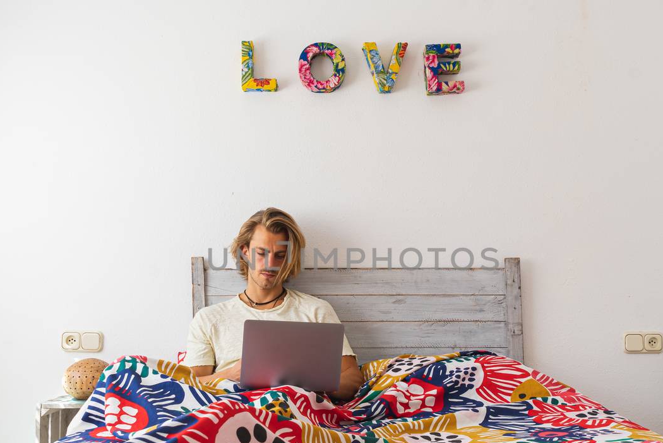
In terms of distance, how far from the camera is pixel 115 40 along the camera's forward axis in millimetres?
2790

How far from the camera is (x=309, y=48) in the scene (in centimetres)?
268

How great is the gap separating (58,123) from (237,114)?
732mm

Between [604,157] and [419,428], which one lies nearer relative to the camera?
[419,428]

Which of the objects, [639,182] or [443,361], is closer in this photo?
[443,361]

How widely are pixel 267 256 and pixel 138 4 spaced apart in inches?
47.3

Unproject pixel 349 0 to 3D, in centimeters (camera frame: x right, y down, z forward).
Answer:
(7, -89, 275)

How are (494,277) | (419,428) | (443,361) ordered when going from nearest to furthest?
(419,428), (443,361), (494,277)

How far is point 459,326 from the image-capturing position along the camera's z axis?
257 cm

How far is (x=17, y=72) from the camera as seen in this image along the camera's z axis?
280 centimetres

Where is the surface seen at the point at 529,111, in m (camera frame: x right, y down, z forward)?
(0.80, -0.44, 2.70)

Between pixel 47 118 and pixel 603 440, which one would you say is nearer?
pixel 603 440

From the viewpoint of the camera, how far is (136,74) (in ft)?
9.08

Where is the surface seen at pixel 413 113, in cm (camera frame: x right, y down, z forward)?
(33, -43, 271)

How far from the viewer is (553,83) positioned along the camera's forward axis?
270 centimetres

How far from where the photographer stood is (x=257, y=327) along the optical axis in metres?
1.85

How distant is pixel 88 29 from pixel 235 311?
1322 mm

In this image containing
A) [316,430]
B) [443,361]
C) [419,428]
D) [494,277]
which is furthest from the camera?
[494,277]

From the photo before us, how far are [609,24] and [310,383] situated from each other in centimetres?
193

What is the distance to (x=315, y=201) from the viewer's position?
2691 millimetres

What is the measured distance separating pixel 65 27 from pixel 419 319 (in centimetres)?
186

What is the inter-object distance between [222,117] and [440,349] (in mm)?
1272

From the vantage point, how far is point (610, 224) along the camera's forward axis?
2643 millimetres
